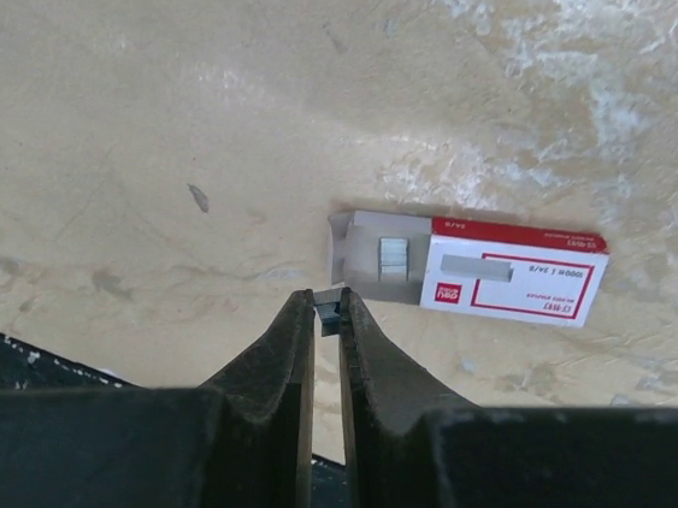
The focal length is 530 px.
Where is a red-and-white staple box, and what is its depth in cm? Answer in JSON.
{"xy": [487, 266], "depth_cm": 20.8}
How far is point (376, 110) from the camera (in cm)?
19.7
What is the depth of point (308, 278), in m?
0.244
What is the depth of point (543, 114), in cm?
18.8
